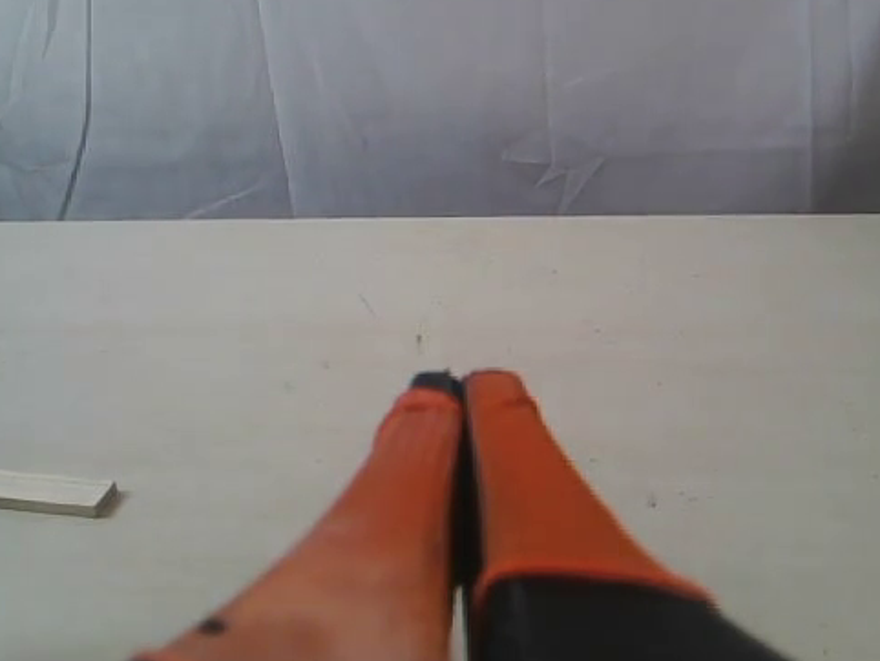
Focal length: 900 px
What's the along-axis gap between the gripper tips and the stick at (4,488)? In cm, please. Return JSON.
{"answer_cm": 26.9}
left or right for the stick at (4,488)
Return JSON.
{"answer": "left"}
